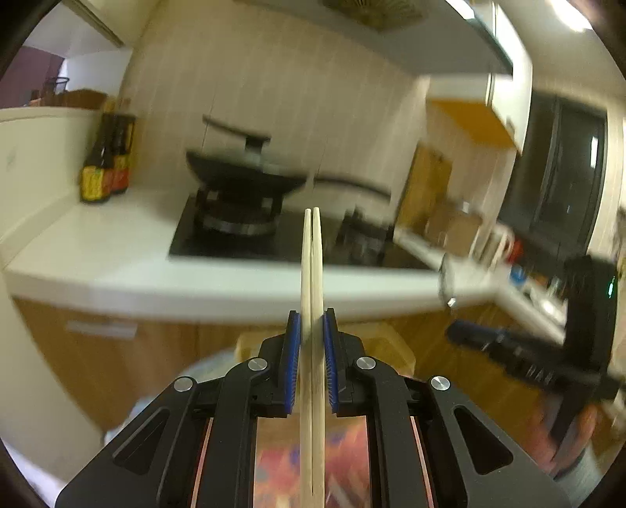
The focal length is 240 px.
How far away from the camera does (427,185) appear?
1.10m

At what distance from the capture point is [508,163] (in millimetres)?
1045

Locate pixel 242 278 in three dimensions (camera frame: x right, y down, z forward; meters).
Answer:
(-0.108, 0.029, 0.358)

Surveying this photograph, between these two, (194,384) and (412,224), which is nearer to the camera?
(194,384)

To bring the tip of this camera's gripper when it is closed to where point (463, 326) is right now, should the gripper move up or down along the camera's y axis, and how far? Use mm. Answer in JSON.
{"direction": "down", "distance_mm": 21}

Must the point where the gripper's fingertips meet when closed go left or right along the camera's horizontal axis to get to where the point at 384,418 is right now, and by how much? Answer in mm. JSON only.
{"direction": "right", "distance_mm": 19}

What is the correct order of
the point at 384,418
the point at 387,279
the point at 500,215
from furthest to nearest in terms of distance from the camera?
the point at 500,215 > the point at 387,279 > the point at 384,418

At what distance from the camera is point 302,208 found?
89.0cm

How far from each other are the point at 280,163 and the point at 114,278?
1.274ft

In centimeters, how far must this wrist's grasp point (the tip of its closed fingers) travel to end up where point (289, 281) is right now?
26.5

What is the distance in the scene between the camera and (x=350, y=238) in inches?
27.41

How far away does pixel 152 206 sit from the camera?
0.52 metres

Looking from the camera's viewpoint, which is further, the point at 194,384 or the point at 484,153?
the point at 484,153

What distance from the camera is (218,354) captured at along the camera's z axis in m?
0.38

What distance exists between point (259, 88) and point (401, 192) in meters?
0.81

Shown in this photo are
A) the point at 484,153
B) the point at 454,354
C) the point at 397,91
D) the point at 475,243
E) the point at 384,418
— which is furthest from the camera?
the point at 484,153

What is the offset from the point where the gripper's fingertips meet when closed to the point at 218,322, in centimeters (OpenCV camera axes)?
(-14.8, 6.4, 22.0)

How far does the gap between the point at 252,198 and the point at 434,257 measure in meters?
0.69

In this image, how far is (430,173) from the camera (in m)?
1.08

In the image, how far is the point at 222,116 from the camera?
26.32 inches

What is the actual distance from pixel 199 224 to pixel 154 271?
0.21m

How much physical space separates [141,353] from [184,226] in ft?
0.89

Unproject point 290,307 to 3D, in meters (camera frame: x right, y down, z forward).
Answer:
(-0.035, 0.074, 0.368)

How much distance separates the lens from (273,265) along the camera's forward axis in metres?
0.42

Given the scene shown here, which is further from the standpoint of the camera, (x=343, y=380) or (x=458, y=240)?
(x=458, y=240)

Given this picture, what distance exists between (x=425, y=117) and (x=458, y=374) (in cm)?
124.0

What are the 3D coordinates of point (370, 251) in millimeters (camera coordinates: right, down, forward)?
(159, -23, 655)
